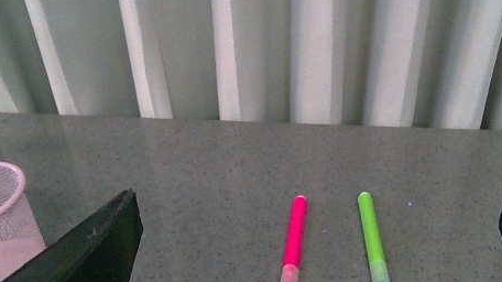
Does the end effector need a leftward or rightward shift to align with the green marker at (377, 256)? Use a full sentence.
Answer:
The green marker at (377, 256) is positioned to the gripper's right.
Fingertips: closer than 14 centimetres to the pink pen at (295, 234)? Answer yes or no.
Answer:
no
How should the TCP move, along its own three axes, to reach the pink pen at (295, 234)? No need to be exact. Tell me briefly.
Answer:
You'd move 1 centimetre right, 26 centimetres down and 24 centimetres forward.
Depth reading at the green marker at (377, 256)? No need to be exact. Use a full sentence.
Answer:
The green marker at (377, 256) has a depth from the camera of 42 centimetres.
